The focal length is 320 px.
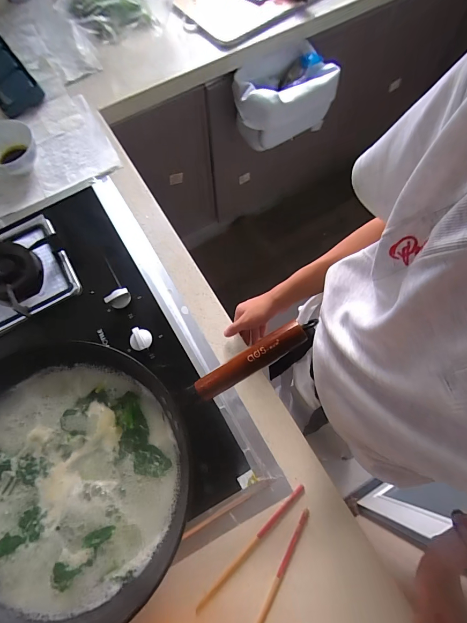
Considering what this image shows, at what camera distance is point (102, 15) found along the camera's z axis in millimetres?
854

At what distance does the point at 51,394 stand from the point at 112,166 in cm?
54.8

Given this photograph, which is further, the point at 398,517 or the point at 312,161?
the point at 312,161

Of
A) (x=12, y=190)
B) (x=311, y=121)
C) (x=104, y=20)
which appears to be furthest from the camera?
(x=311, y=121)

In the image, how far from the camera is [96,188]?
0.738 m

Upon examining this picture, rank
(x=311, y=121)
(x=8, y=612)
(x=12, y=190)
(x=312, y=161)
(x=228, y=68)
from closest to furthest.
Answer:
(x=8, y=612), (x=12, y=190), (x=228, y=68), (x=311, y=121), (x=312, y=161)

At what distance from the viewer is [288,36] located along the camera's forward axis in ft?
3.185

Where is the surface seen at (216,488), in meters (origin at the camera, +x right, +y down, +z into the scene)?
(-0.028, 0.292, 0.510)

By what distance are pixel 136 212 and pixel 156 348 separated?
0.314 metres

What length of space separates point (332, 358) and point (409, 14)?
55.72 inches

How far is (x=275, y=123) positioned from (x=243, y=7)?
34.8 cm

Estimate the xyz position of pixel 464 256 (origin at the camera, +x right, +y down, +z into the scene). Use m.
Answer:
(0.155, -0.036, 0.222)

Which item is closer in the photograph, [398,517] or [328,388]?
[328,388]

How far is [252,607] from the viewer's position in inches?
17.60

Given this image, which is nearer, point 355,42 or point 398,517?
point 398,517

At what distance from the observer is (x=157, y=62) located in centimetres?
90.9

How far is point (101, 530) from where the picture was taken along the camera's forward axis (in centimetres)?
39.1

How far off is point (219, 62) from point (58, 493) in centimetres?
106.7

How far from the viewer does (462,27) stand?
4.567ft

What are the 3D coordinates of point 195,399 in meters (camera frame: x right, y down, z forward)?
(-0.048, 0.112, 0.398)

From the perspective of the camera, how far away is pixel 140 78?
34.87 inches

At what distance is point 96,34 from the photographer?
86.9 cm

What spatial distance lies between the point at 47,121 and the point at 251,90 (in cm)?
53.9
